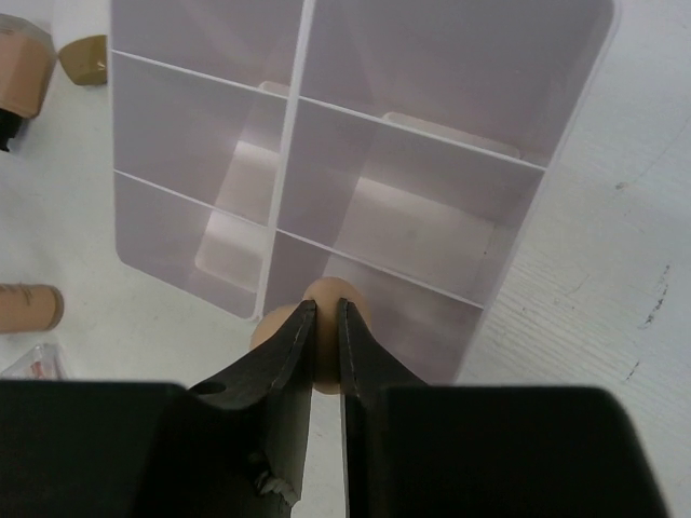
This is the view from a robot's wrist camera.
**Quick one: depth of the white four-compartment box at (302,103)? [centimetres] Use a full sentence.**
The distance from the camera to the white four-compartment box at (302,103) is 16.0 cm.

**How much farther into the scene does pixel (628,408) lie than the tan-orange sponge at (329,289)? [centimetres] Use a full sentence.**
With the tan-orange sponge at (329,289) set to zero depth, pixel (628,408) sits at 6.8 cm.

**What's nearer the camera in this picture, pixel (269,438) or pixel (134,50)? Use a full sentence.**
Of pixel (134,50) and pixel (269,438), the one nearer the lens is pixel (269,438).

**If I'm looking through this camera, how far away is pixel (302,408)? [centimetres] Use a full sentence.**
In camera coordinates, pixel (302,408) has a depth of 11.6 cm.

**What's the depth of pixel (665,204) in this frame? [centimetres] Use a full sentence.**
Seen from the camera, pixel (665,204) lies at a depth of 22.6 cm.

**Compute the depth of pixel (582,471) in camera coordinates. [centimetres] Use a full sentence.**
From the viewpoint of this photo, pixel (582,471) is 3.0 cm away.

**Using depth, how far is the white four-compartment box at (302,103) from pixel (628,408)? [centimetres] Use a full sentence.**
A straight line from the white four-compartment box at (302,103) to pixel (628,408) would be 22.8 cm long.

